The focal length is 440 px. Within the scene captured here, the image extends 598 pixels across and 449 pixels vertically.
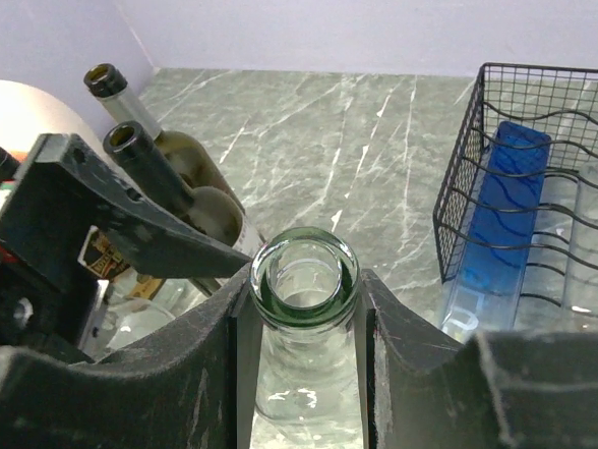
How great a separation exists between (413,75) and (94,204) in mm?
588

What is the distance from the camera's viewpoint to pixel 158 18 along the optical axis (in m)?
0.831

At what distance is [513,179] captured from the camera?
0.451m

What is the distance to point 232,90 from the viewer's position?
0.807 metres

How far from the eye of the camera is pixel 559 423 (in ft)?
0.096

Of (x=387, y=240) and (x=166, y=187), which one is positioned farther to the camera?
(x=387, y=240)

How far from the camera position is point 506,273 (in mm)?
396

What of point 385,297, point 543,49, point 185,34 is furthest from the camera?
point 185,34

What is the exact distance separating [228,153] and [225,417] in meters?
0.643

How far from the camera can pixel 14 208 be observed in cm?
19.0

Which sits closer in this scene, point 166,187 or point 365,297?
point 365,297

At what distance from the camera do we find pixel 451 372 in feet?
0.132

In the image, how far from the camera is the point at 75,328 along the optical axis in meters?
0.233

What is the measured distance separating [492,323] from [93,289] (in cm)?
31.2

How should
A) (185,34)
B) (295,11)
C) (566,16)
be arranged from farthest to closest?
(185,34), (295,11), (566,16)

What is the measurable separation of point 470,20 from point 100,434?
66.7cm

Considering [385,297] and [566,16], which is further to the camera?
[566,16]

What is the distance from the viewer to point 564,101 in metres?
0.558

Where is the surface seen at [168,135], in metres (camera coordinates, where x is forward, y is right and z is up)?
(0.416, -0.120, 0.082)

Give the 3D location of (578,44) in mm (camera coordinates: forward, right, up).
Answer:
(549, 365, 236)

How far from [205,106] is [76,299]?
625 mm

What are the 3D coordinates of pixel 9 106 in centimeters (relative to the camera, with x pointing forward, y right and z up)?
(51.3, -32.4, 13.2)
